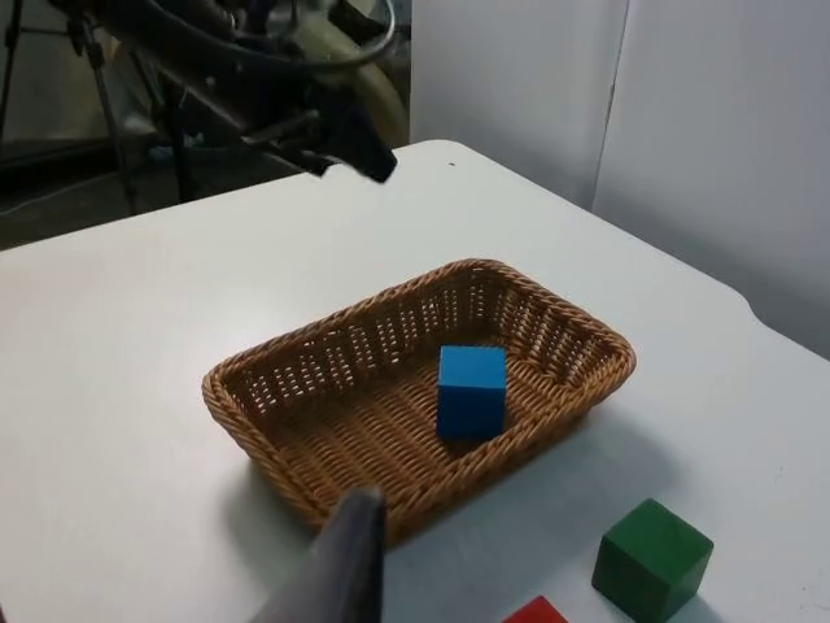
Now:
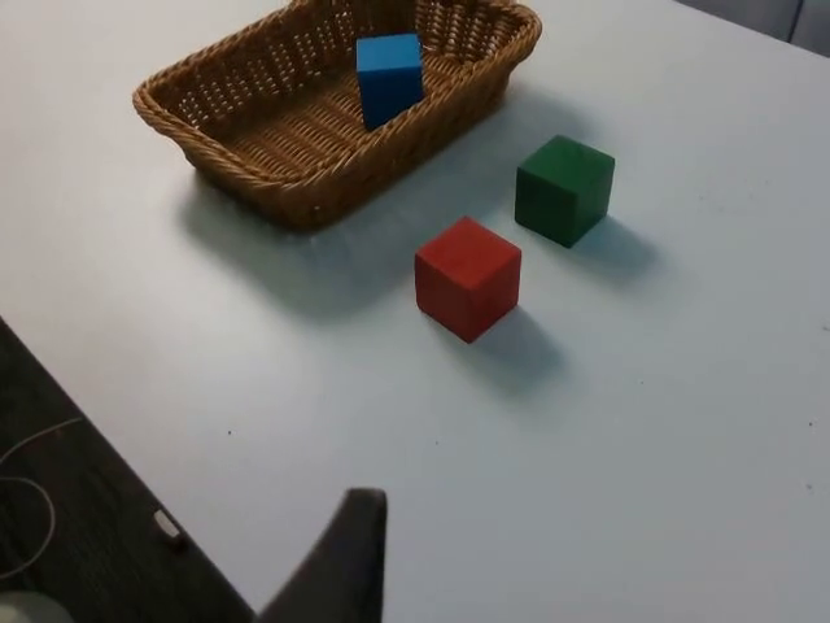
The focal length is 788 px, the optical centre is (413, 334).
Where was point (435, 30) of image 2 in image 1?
[520, 333]
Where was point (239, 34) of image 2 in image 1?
[323, 322]
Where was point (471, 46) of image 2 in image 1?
[556, 357]
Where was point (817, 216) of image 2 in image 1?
out of view
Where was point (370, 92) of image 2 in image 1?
[449, 404]
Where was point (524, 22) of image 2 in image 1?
[617, 352]
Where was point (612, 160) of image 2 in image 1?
[711, 544]
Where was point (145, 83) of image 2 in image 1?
[219, 368]
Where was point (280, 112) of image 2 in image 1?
[350, 400]
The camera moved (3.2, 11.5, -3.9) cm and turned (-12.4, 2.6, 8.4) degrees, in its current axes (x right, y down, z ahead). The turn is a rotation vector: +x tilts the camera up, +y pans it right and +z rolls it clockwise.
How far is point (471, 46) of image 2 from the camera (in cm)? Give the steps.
In image 1: (556, 357)
Lens distortion: small
With the camera's turn undone = (556, 357) rotated by (12.4, -2.6, -8.4) degrees = (511, 167)
Shift in y = 167 - 46 = 121 px
Pixels from centre = 167 - 334 = -167 px
Depth = (focal length * move down - pixels from centre * move ahead) / shift = (788 * 11.5 - (-167) * (-3.9)) / 121 = (9062 - 651.3) / 121 = 8410.7 / 121 = 69.5 cm
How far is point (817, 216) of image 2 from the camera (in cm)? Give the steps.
In image 1: out of view, so can't triangulate
Estimated depth ≈ 57.8 cm
